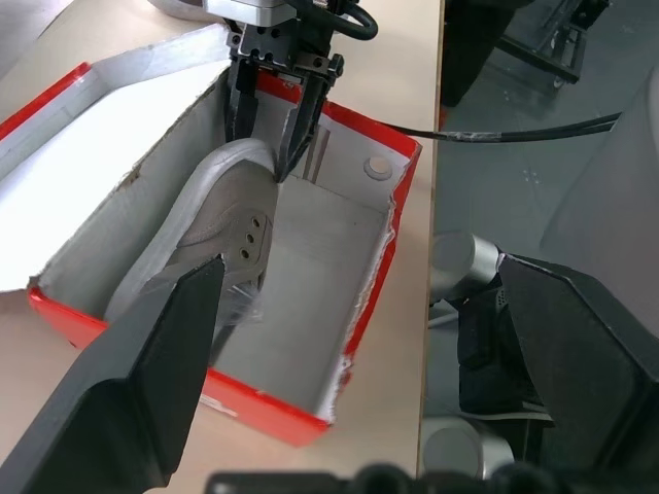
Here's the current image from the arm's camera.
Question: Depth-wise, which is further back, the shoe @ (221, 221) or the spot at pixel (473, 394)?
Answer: The spot at pixel (473, 394).

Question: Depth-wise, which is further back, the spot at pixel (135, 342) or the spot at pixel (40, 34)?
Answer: The spot at pixel (40, 34).

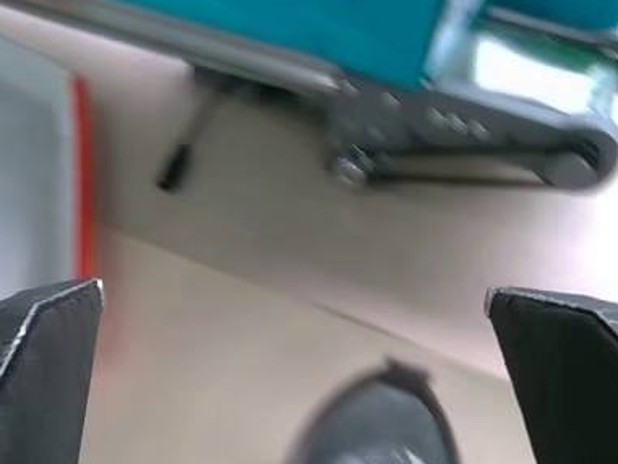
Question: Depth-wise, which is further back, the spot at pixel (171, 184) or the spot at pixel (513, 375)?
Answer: The spot at pixel (171, 184).

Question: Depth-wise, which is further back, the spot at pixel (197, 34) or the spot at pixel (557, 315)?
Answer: The spot at pixel (197, 34).

